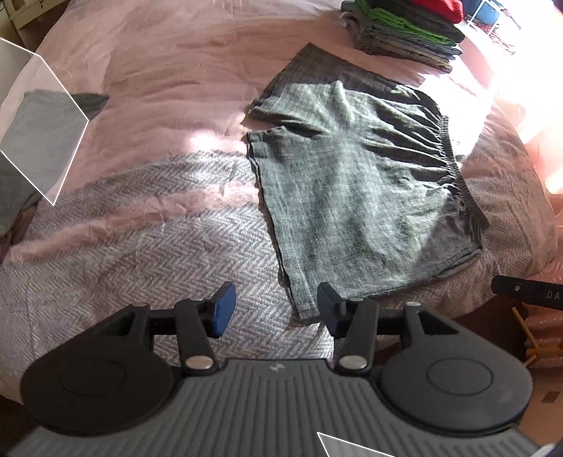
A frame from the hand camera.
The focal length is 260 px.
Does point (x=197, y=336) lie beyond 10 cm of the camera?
No
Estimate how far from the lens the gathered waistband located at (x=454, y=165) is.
39.5 cm
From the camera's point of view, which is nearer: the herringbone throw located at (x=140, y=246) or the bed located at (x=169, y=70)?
The herringbone throw
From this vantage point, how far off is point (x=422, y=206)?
34.0 cm
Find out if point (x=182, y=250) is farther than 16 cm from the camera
Yes
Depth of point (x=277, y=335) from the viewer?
25.3 cm
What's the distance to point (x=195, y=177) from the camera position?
33.4 cm
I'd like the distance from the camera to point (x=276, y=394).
5.1 cm
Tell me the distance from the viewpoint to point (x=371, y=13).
45.2 cm
